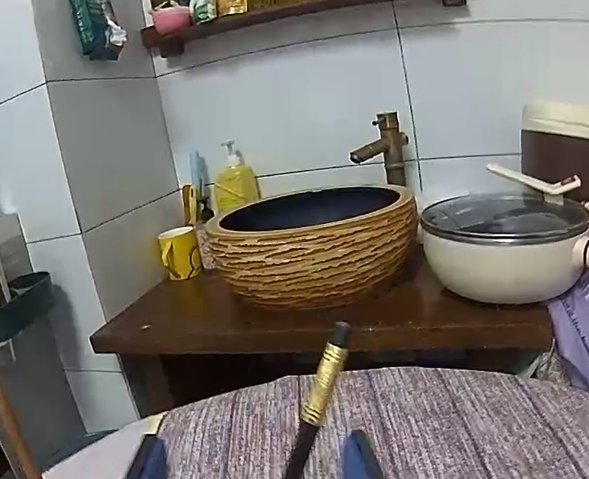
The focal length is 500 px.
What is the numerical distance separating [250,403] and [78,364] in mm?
618

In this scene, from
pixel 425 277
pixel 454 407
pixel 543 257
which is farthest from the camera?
pixel 425 277

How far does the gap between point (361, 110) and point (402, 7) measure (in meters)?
0.261

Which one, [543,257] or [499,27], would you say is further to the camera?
[499,27]

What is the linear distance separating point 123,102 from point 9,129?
10.84 inches

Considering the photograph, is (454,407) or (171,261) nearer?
(454,407)

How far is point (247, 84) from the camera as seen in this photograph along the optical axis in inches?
45.73

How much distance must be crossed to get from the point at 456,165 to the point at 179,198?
2.235 ft

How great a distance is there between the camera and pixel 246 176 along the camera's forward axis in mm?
1180

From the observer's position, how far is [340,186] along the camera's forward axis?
108.5 centimetres

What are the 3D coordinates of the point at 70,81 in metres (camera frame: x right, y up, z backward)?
(-0.435, 0.330, -0.901)

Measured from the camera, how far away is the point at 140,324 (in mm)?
902

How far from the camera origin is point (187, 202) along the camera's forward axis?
3.983 ft

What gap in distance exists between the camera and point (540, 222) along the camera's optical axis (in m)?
0.687

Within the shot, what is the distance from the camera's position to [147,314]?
0.952 meters

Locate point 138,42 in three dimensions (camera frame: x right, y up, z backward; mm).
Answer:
(-372, 497, -1138)

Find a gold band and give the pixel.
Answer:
(320, 390)

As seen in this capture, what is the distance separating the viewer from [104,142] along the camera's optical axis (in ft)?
3.259
